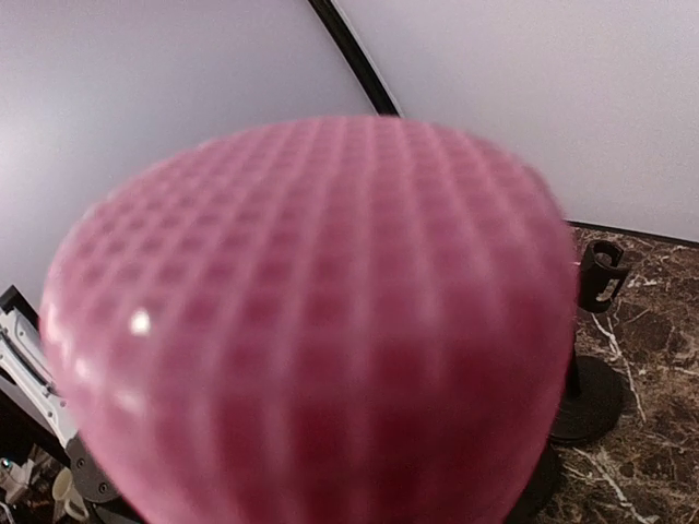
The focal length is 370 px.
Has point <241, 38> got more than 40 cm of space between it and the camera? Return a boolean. True
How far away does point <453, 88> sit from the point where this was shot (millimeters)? 605 mm
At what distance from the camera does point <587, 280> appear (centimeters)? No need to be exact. 24 cm
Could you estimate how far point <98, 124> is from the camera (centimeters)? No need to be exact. 53 cm
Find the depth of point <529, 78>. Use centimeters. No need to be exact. 47 cm
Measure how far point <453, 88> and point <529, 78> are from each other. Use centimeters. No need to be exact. 16 cm
